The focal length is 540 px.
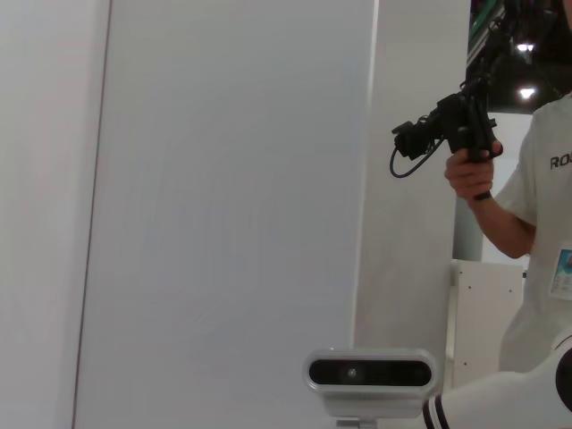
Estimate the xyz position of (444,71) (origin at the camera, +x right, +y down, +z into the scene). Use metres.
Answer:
(0.548, -0.490, 1.831)

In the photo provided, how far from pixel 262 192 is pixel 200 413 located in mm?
323

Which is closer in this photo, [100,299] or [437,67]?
[100,299]

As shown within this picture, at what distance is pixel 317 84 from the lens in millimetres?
767

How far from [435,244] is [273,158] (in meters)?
1.175

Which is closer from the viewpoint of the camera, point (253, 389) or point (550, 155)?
point (253, 389)

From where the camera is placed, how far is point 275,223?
76.8cm

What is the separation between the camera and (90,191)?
0.795 metres

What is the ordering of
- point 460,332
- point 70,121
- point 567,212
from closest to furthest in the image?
point 70,121, point 567,212, point 460,332

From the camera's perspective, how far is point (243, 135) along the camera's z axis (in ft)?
2.552

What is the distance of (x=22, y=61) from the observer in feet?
1.998

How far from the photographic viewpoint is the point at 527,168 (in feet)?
3.526

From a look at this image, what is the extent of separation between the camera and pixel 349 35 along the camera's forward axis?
76.4 cm

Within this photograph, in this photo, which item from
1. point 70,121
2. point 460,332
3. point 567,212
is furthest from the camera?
point 460,332

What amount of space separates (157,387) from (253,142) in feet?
1.228

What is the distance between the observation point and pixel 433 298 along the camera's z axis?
1803 mm

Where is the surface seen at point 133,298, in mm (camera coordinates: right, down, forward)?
(-211, 116, 788)

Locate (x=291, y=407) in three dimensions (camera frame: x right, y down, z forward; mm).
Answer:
(16, 262, 753)

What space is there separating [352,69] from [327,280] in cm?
29.7

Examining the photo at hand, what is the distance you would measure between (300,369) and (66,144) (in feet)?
1.426

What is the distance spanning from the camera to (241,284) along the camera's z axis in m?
0.771

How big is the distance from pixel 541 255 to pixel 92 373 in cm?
81.6

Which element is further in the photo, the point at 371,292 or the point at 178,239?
the point at 371,292
